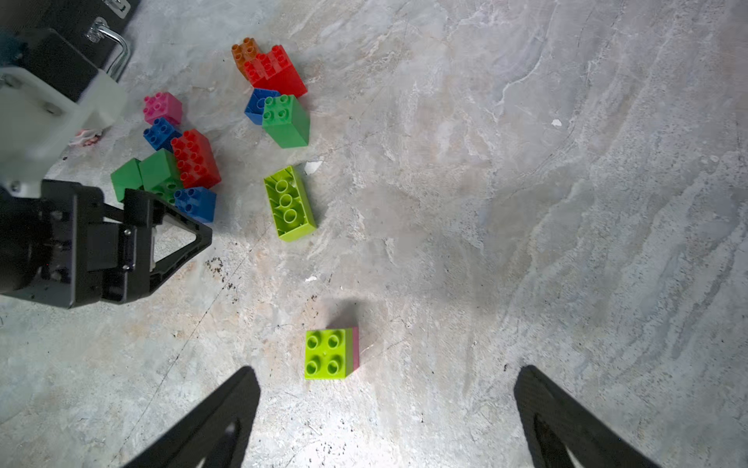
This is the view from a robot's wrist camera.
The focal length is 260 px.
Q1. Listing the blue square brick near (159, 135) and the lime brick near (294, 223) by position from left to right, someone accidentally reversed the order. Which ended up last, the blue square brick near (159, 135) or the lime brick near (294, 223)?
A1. the blue square brick

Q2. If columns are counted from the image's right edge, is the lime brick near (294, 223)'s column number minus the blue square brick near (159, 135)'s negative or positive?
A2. negative

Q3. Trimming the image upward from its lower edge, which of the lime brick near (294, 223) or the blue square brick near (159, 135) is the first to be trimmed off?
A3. the lime brick

